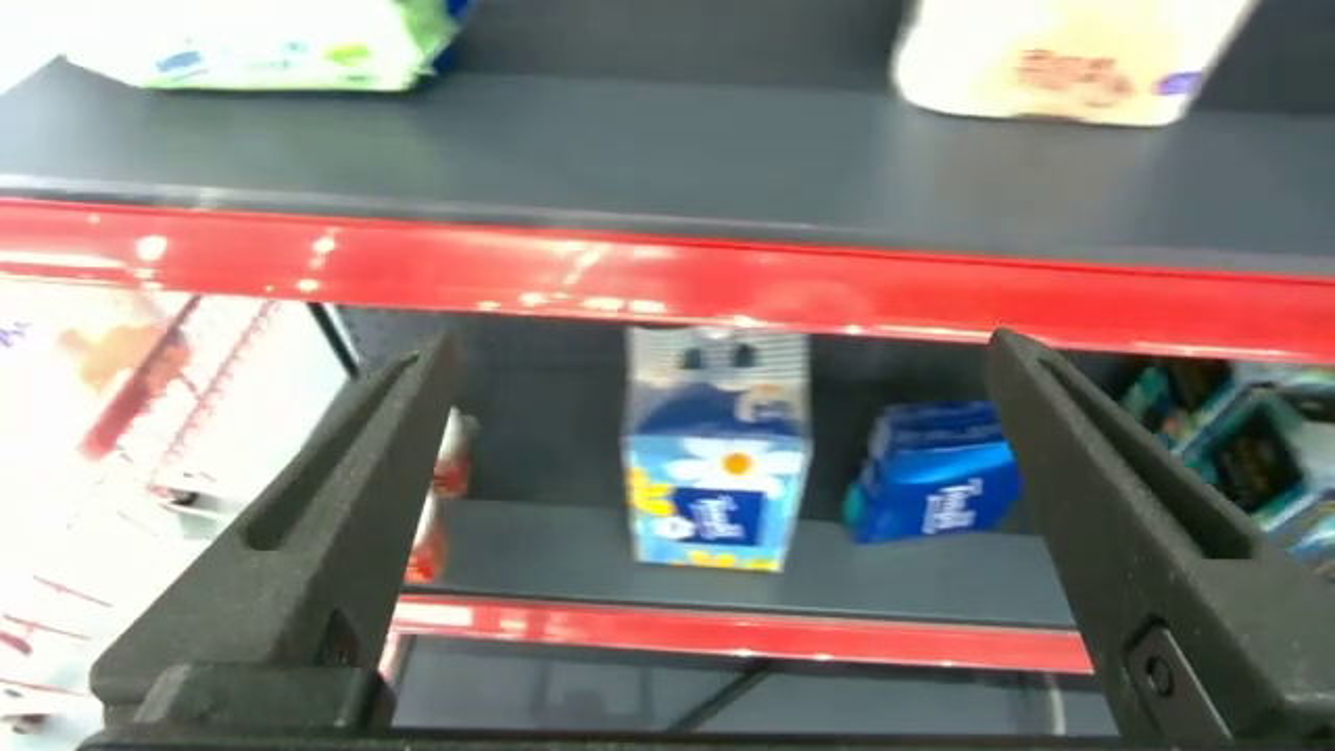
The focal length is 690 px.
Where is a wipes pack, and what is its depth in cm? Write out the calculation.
Location: (716, 439)
Edge pixels: (623, 444), (811, 453)
Size in pixels = √((811 - 623)² + (453 - 444)²) = 188 px
Actual size ≈ 14.0 cm
Depth = focal length · actual size / size in pixels = 690 · 14.0 / 188 = 51.4 cm
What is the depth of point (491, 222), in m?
0.32
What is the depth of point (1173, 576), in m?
0.08
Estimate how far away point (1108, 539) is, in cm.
8.9
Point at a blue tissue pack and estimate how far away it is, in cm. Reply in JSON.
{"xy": [939, 480], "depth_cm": 59.7}
